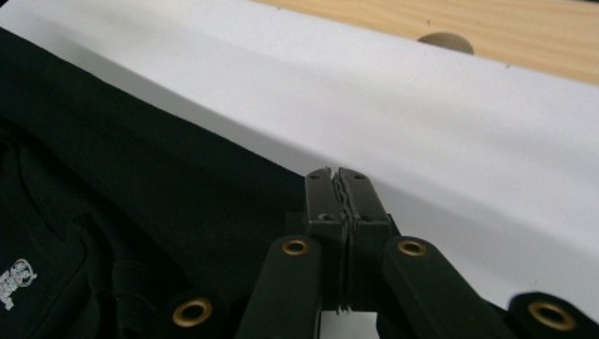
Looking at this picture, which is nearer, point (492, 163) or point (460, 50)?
point (492, 163)

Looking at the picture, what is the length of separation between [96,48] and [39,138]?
0.493ft

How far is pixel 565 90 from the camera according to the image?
20.2 cm

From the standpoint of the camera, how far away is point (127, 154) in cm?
21.3

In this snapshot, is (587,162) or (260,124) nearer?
(587,162)

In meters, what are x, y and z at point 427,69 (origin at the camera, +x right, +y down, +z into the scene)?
(0.093, -0.072, 0.234)

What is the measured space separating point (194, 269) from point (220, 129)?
0.389ft

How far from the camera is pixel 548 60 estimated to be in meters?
0.236

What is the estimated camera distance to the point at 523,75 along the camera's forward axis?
21.3 centimetres

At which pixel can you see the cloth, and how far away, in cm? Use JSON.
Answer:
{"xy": [135, 185], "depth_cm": 20.3}

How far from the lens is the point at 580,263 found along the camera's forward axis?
0.527ft

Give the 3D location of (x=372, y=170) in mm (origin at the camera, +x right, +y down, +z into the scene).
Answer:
(47, 1, 211)

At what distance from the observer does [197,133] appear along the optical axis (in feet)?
0.661

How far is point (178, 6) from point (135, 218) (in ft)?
0.826

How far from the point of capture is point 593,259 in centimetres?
16.0

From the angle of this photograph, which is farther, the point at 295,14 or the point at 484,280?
the point at 295,14

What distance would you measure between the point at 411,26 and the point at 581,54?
0.410 ft

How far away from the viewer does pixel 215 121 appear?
0.261 metres

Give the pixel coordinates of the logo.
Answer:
(12,282)
